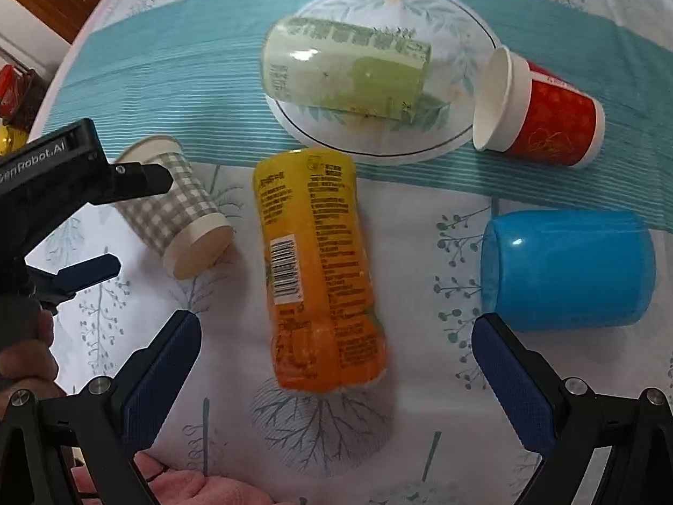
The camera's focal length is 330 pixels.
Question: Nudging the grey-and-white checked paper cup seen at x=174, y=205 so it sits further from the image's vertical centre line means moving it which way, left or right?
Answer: left

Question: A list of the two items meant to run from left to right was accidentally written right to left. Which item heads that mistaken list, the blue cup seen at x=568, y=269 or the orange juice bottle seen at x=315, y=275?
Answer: the blue cup

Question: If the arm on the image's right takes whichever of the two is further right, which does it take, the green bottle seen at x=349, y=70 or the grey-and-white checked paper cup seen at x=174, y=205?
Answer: the green bottle

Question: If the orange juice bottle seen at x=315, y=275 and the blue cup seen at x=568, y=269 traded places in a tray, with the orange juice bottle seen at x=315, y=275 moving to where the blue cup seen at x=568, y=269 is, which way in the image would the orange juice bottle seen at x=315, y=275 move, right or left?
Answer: right

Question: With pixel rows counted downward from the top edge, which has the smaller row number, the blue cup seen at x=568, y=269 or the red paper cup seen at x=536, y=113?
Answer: the red paper cup

